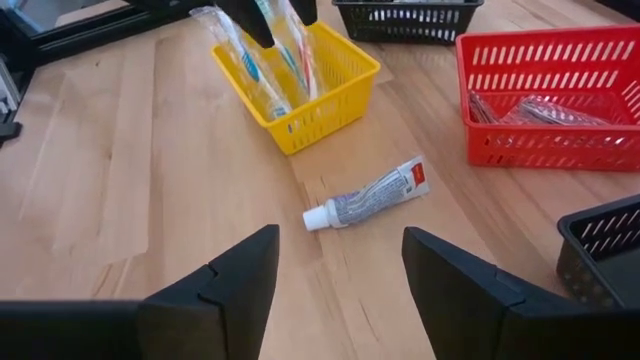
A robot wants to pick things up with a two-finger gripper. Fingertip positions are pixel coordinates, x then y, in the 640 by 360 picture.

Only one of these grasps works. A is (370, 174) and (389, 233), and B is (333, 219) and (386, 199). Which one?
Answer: A

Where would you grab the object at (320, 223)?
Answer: [[359, 184], [376, 230]]

